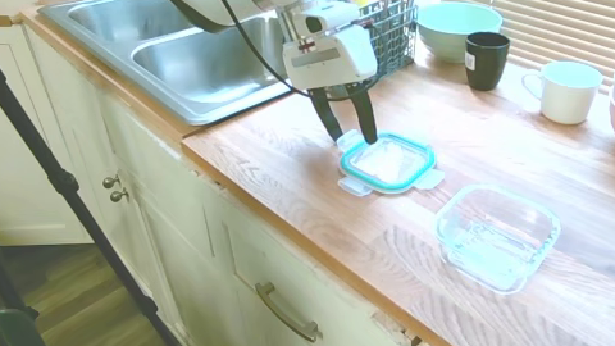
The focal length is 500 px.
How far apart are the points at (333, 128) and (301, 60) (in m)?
0.122
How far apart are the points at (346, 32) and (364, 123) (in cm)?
14.2
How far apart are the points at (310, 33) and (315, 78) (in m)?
0.093
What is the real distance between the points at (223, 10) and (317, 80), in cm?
18.6
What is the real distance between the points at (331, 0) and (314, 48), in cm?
7.4
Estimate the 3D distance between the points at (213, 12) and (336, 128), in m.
0.277
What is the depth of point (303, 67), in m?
0.796
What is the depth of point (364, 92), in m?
0.741
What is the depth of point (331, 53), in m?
0.724
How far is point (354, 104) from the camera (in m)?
0.741
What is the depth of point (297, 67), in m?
0.808
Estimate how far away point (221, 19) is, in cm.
65.8
